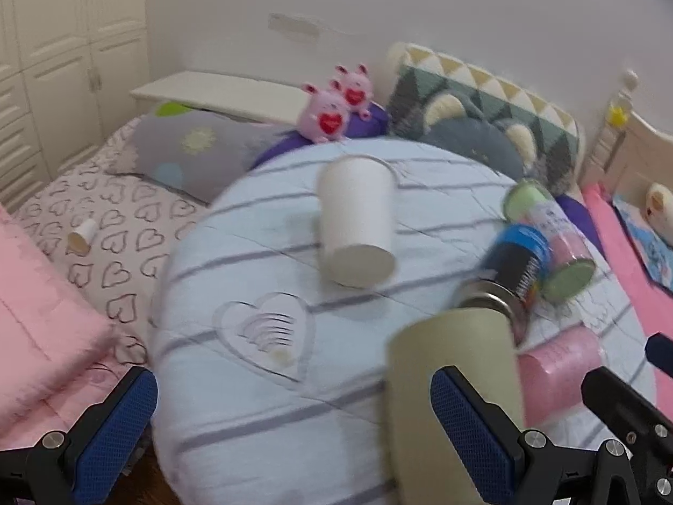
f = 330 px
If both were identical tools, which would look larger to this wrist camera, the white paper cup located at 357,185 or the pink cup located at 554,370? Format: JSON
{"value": "the pink cup"}
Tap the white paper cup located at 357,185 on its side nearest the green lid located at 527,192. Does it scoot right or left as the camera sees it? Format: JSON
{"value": "left"}
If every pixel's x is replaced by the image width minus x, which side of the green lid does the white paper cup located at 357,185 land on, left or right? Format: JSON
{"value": "right"}
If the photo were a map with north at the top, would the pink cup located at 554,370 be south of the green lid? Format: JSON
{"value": "yes"}
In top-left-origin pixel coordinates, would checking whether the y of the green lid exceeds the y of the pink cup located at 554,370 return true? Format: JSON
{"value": "no"}
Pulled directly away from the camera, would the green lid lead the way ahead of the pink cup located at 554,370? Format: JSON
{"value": "yes"}
